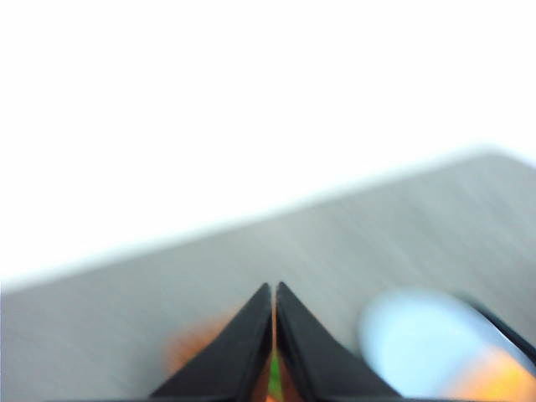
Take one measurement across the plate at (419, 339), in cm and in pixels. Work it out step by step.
Physical span ≈ 22.7 cm
Opposite edges: (359, 341), (519, 348)
Span in the image = sqrt((519 - 359)^2 + (348 - 341)^2) = 160 px
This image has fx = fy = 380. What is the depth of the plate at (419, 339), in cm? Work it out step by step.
Depth = focal length * physical span / span in the image = 380 * 22.7 / 160 = 53.9 cm
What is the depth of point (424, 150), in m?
1.014
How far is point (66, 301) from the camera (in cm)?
63.8
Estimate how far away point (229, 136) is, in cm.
72.9
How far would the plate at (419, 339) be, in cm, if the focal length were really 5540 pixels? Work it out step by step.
Depth = focal length * physical span / span in the image = 5540 * 22.7 / 160 = 786.0 cm
